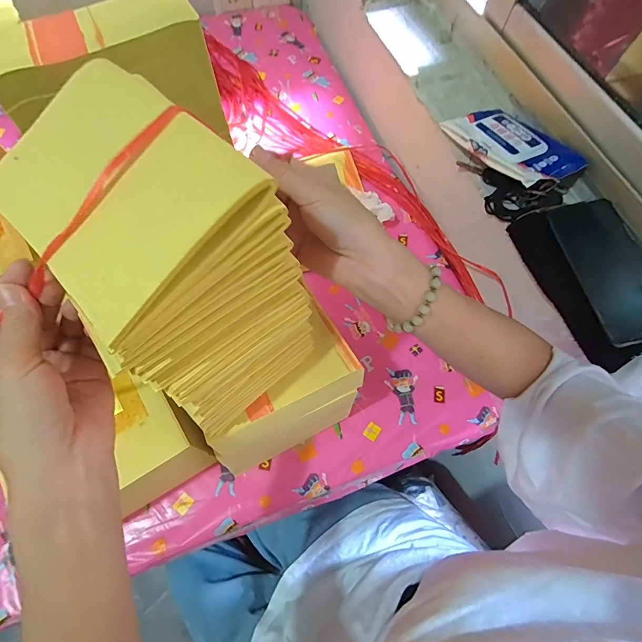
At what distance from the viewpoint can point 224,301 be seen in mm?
226

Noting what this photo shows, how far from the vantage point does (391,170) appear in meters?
0.680

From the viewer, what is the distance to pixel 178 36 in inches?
11.50

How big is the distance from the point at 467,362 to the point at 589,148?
328 millimetres

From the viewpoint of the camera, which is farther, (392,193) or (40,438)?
(392,193)

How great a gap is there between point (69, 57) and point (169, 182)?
16.8 cm

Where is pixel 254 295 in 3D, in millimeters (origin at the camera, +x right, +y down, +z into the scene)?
(-43, -16, 240)

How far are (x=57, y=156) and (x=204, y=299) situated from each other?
139 millimetres

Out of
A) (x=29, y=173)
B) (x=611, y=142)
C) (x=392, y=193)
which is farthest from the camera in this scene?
(x=392, y=193)

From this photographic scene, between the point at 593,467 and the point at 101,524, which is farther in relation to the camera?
the point at 593,467

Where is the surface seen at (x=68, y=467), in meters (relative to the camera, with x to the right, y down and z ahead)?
(-0.140, 0.081, 0.206)

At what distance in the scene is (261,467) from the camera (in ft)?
1.541

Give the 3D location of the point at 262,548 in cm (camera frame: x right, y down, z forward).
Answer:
(-9.6, 37.6, 61.6)

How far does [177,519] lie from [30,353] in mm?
322

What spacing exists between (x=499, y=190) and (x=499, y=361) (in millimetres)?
270

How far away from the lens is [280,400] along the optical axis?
0.345 metres

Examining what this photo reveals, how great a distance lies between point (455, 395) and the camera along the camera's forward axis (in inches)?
20.18

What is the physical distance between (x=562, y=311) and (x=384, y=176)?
37.7 centimetres

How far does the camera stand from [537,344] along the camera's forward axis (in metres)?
0.348

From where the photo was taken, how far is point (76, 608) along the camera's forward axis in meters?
0.208

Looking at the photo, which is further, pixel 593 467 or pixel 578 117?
pixel 578 117

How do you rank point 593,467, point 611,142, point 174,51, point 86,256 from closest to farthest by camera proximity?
1. point 86,256
2. point 593,467
3. point 174,51
4. point 611,142

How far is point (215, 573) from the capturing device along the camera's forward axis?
2.039 feet
